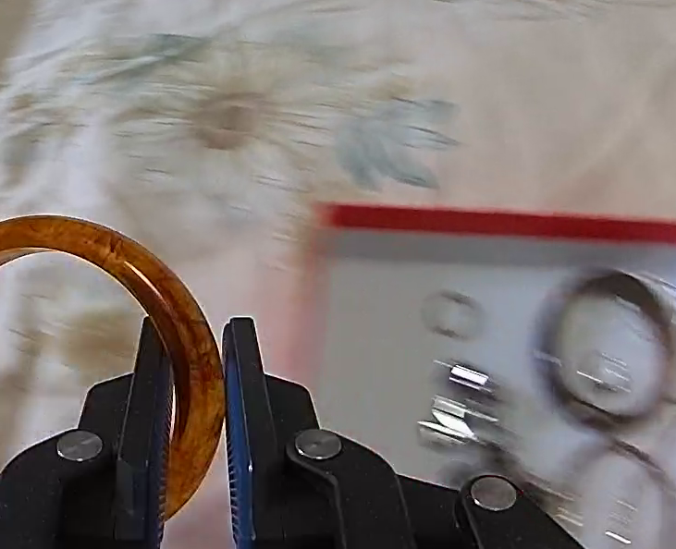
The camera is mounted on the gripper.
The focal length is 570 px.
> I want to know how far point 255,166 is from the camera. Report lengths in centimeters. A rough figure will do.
30
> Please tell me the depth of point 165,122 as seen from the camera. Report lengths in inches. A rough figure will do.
13
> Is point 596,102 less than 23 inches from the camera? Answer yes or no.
yes
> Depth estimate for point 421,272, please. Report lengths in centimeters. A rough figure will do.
27
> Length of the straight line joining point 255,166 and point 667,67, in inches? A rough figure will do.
12
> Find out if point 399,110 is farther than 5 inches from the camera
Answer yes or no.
yes
